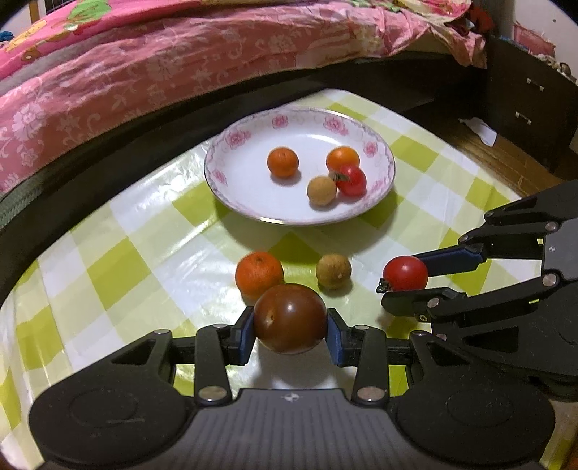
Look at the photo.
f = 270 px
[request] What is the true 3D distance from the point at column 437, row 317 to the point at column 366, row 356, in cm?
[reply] 5.7 cm
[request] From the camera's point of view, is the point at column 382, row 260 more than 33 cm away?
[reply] nope
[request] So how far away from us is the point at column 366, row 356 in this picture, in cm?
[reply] 8.3 cm
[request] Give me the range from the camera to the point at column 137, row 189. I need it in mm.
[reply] 255 mm
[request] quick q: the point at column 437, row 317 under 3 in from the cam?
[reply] nope
